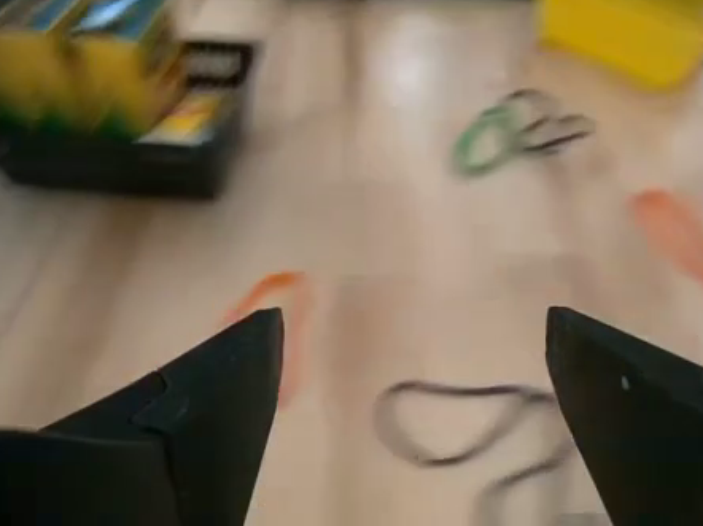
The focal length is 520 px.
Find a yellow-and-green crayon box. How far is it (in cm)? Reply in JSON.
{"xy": [129, 51], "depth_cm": 24.4}
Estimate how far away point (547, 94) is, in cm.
41.1
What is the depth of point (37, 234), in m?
0.287
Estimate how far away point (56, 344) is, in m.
0.242
